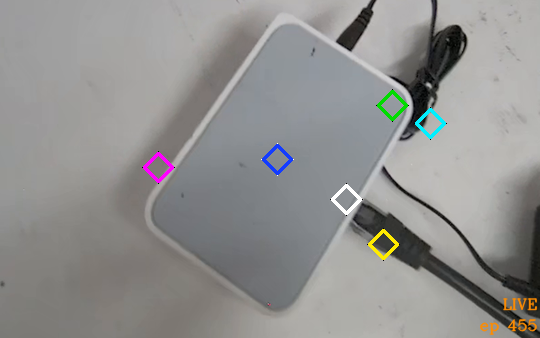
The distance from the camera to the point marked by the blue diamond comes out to 18.3 centimeters.
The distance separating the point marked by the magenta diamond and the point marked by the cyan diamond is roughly 13.3 centimeters.
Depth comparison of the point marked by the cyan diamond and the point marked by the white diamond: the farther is the point marked by the cyan diamond.
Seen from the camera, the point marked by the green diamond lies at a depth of 19.0 centimeters.
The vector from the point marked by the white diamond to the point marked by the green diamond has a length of 4.2 centimeters.
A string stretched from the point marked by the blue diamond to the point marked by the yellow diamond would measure 5.4 centimeters.
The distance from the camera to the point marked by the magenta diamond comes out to 20.6 centimeters.
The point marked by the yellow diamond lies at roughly 18.4 centimeters from the camera.
